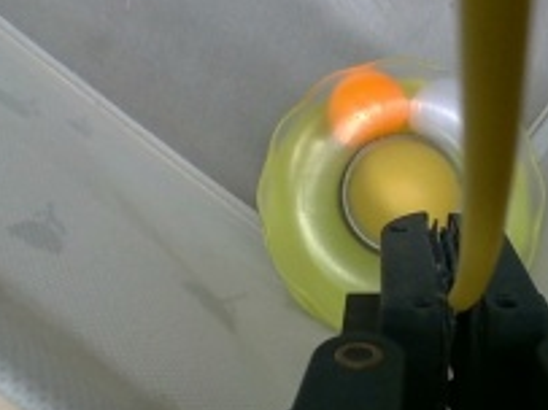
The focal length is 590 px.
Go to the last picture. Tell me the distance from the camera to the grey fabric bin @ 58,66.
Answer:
28.2 centimeters
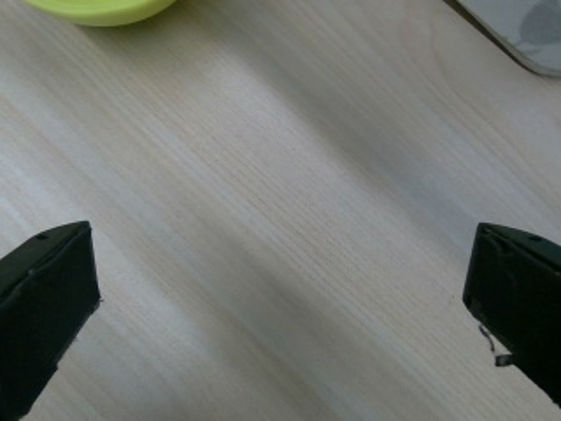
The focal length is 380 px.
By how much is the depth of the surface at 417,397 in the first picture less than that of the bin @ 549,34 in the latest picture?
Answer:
8.3 centimeters
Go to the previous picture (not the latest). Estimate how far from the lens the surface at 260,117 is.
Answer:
26.7 centimeters
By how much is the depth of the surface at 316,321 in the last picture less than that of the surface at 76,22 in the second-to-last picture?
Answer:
13.0 centimeters
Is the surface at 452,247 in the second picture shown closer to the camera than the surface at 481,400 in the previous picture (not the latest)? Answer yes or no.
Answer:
no
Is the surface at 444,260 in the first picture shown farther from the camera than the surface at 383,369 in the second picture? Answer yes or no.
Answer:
no
